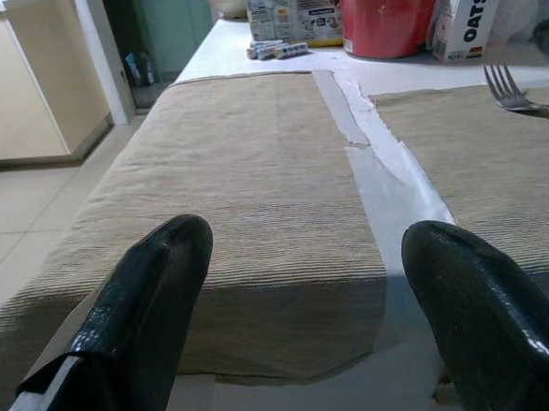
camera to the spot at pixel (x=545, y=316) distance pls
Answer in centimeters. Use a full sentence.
Seen from the camera, the spot at pixel (x=545, y=316) lies at a depth of 5.9 cm.

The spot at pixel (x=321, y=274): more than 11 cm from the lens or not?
Yes.

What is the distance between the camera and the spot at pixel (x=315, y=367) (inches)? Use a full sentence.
The spot at pixel (x=315, y=367) has a depth from the camera of 8.7 in.

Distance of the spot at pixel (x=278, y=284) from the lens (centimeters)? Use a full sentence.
The spot at pixel (x=278, y=284) has a depth from the camera of 17.9 cm.

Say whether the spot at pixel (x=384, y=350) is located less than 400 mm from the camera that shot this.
Yes.

